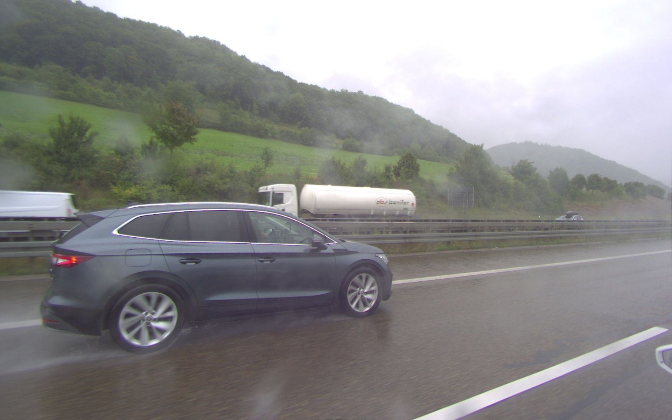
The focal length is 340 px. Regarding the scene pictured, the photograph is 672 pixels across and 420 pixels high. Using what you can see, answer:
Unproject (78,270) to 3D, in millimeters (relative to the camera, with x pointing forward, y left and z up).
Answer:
(3339, 2523, -535)

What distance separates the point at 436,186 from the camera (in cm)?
5147

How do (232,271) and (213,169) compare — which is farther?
(213,169)

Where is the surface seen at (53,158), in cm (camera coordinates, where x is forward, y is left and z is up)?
(2783, 2307, 417)

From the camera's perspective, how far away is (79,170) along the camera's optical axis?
2826cm

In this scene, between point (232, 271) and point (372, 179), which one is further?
point (372, 179)

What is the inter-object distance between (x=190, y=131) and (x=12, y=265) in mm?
36115

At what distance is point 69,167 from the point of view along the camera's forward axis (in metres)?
28.9

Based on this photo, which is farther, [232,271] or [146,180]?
[146,180]

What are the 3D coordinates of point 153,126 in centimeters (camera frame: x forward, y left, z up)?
(3423, 1843, 824)

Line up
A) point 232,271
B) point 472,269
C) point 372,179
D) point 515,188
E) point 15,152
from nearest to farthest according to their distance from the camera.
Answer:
point 232,271 → point 472,269 → point 15,152 → point 372,179 → point 515,188

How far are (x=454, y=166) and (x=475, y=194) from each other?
220 inches

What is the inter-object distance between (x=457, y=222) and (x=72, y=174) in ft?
99.1

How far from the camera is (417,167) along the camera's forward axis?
51.7 meters

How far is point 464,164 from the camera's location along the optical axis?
5453cm

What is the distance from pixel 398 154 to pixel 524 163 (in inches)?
1266

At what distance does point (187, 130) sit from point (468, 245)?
3033 centimetres

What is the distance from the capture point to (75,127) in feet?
96.9

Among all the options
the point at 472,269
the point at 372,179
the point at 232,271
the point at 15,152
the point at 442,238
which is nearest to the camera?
the point at 232,271

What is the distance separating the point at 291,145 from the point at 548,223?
1593cm

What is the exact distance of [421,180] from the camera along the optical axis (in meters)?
51.0

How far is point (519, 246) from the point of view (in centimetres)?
1664

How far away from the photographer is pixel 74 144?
1140 inches
